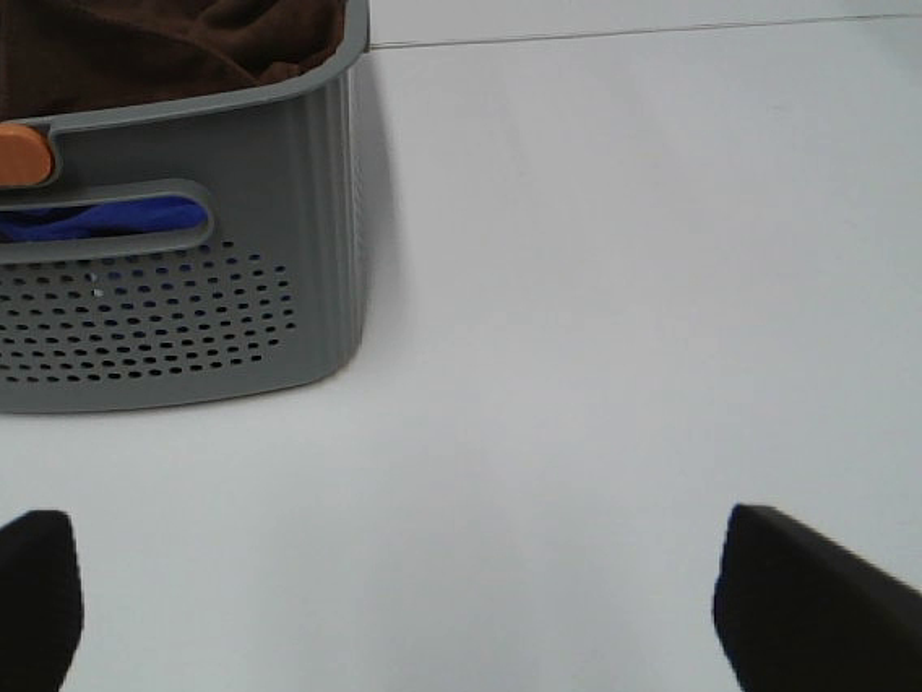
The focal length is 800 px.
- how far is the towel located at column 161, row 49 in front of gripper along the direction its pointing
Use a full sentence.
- Counting only the direction the gripper points, the towel located at column 161, row 49 is ahead of the jaw tips by 402 mm.
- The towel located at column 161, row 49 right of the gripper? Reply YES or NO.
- NO.
